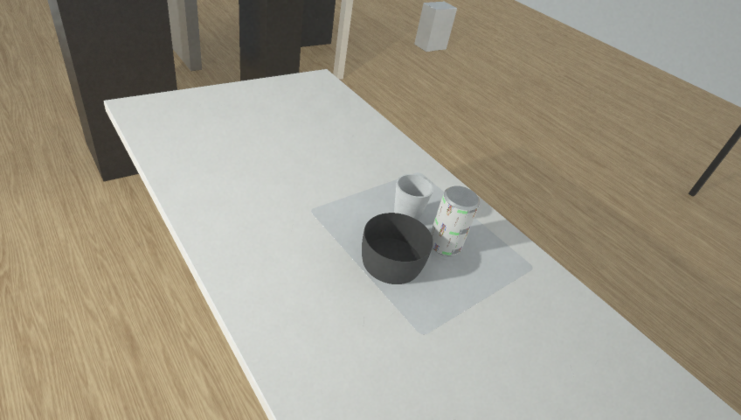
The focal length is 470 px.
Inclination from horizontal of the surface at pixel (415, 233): 86°
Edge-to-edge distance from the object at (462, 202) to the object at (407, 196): 0.03 m
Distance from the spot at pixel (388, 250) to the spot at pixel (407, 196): 0.11 m
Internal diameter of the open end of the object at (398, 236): 0.12 m
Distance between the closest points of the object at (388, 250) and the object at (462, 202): 0.03 m
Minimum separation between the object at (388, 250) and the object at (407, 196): 0.03 m
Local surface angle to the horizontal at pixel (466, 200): 0°
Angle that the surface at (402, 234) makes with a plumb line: 10°
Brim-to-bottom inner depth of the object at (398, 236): 0.06 m
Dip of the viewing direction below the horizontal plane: 40°
